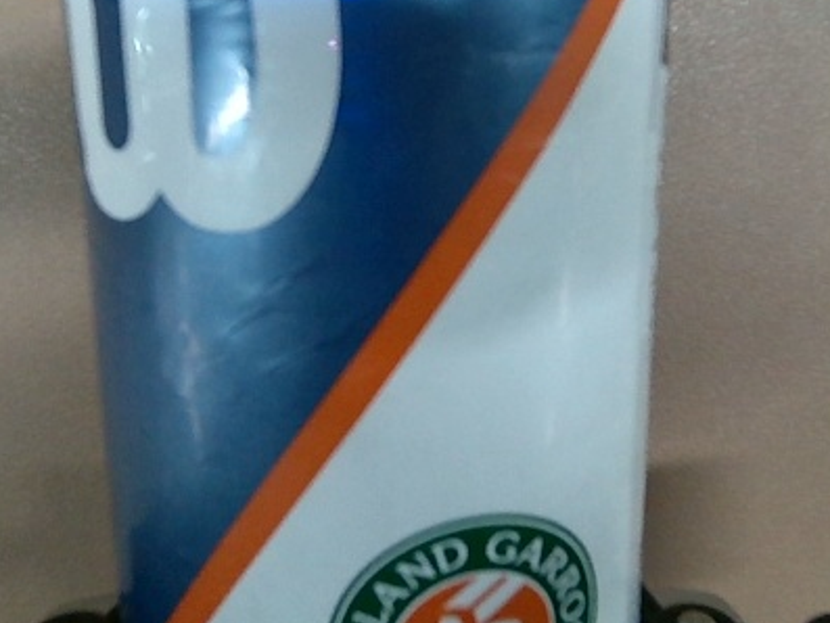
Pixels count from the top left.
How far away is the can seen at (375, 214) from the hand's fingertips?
4.3 inches
